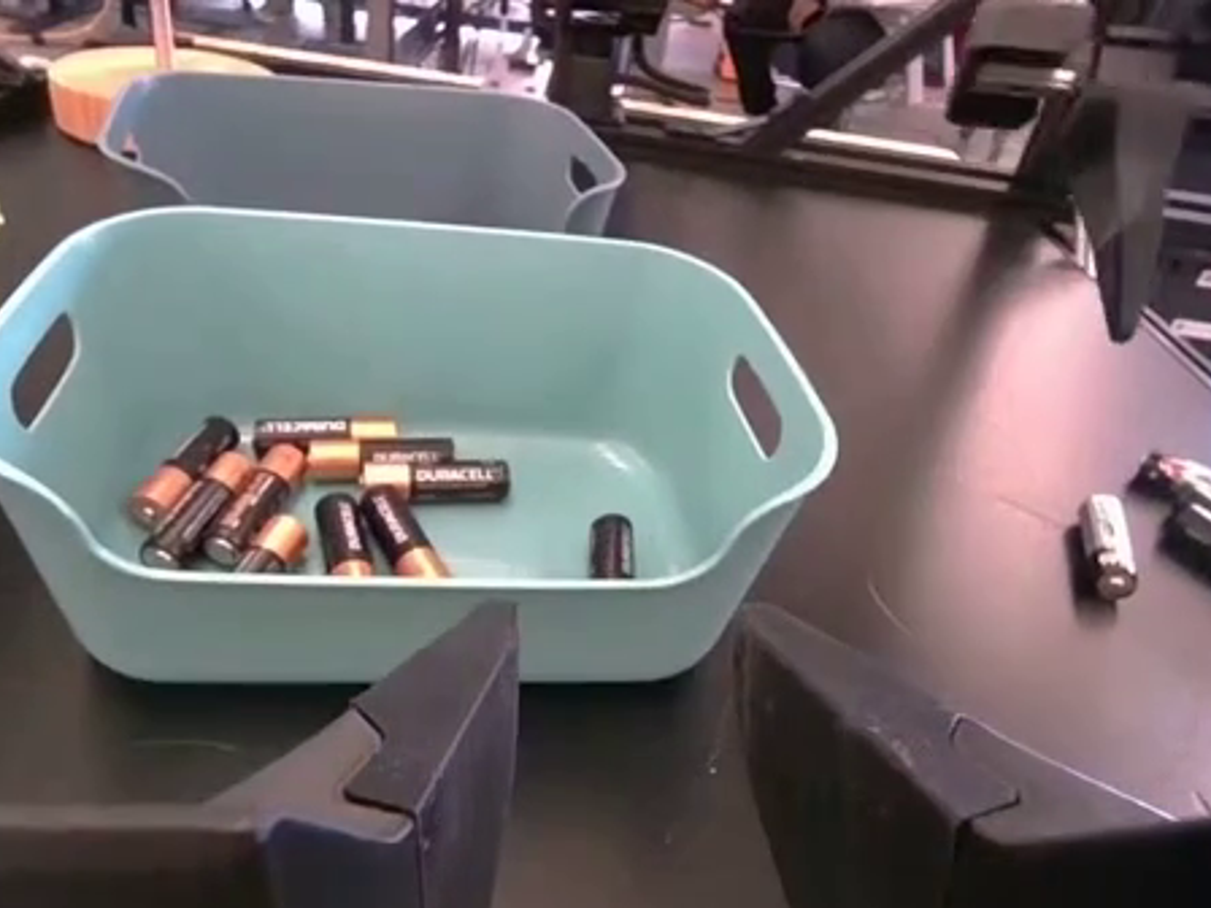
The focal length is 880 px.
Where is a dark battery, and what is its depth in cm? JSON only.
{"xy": [468, 482], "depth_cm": 32.1}
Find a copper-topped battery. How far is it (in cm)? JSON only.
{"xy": [155, 498], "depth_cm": 29.5}
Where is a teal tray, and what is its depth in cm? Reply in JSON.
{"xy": [547, 347], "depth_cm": 33.3}
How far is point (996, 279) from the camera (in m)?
0.541
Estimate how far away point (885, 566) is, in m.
0.315
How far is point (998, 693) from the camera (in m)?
0.274
